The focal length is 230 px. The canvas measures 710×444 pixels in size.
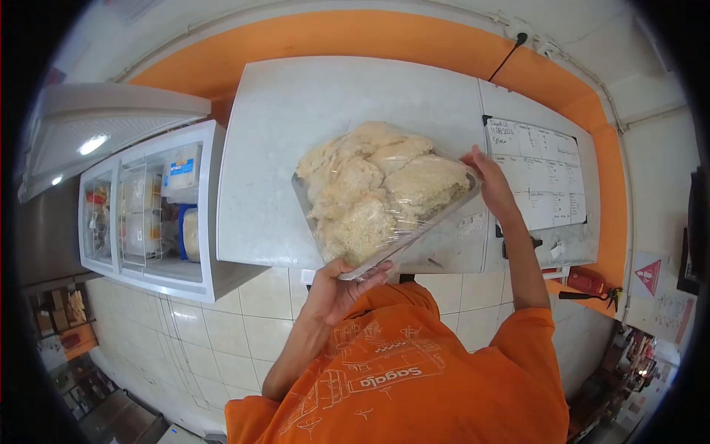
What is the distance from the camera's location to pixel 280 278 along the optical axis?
1378mm

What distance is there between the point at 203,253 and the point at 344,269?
618 mm

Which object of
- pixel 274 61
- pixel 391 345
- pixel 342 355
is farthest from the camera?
pixel 274 61

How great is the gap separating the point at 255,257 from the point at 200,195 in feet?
1.066

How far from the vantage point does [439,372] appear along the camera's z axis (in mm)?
224

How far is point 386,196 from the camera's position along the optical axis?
1.182 ft

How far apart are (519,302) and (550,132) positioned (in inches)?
29.73

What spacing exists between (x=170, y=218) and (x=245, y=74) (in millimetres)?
969

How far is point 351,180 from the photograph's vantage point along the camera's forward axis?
0.397 metres

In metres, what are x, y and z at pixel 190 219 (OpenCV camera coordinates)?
(-0.857, -0.021, 0.912)

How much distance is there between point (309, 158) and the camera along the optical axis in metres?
0.515

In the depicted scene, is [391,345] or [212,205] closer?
[391,345]

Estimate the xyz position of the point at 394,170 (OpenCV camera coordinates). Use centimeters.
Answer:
(6.0, -9.0, 38.0)

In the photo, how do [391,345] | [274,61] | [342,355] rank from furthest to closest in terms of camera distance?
[274,61], [391,345], [342,355]

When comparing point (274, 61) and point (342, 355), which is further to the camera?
point (274, 61)

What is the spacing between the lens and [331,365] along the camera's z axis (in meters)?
0.273

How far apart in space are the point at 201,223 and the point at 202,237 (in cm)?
5.0

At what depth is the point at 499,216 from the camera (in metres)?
0.340

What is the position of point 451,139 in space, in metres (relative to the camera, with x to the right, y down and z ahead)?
(0.274, -0.251, 0.611)

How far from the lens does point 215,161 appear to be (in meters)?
0.637

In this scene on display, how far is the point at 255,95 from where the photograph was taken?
57.9 centimetres

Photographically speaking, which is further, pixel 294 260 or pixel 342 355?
pixel 294 260

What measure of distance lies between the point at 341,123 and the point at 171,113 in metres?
0.552
